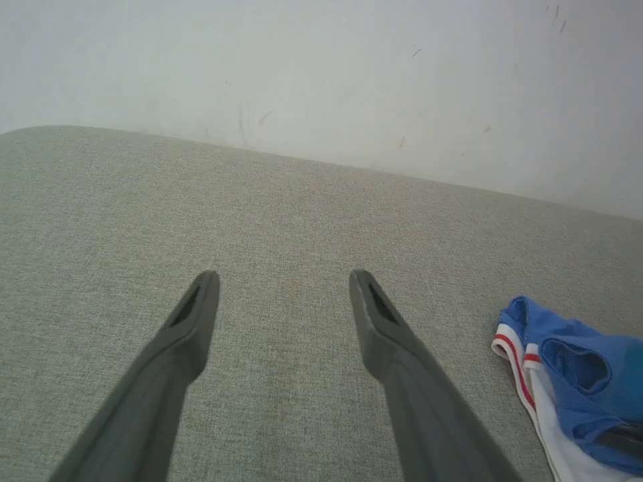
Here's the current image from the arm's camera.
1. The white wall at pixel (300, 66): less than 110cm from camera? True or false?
true
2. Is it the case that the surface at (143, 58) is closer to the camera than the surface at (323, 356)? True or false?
false
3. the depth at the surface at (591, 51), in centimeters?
around 46.4cm
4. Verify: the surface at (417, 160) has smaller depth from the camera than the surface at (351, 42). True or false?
false
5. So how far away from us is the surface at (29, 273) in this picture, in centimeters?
around 20.8cm
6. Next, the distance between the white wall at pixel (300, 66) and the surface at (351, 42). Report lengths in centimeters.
around 7.8cm
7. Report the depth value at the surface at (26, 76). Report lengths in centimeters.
around 47.8cm
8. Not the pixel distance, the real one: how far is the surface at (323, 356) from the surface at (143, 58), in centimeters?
around 51.2cm
